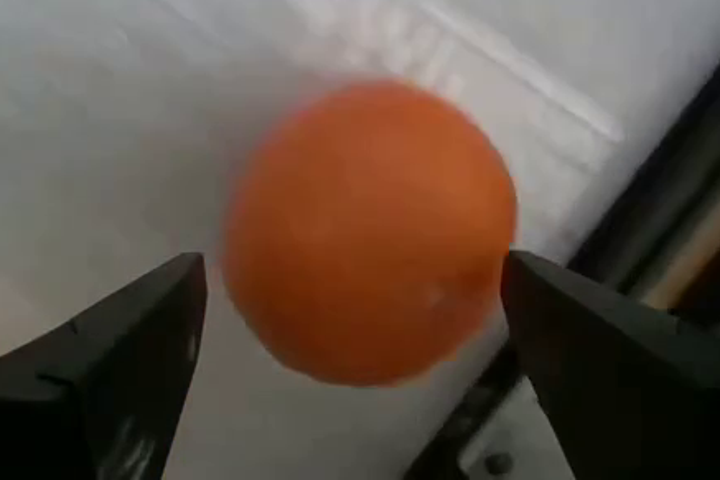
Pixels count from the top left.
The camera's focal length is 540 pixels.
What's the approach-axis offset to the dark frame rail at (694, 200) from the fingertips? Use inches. It's 3.5 in.
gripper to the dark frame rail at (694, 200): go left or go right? Easy: right.
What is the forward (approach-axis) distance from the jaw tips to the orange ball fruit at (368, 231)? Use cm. 1.0 cm in the pointing direction.
